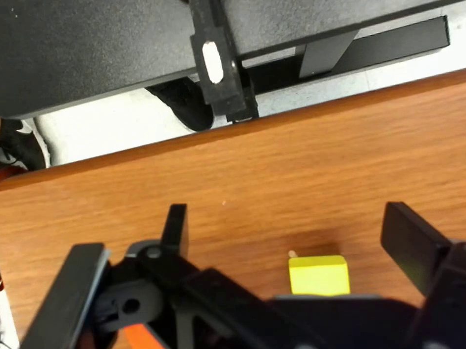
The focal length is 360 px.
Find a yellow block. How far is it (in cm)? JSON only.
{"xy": [318, 272], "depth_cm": 18.2}
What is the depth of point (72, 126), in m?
1.010
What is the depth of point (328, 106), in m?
0.197
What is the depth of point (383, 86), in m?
0.863
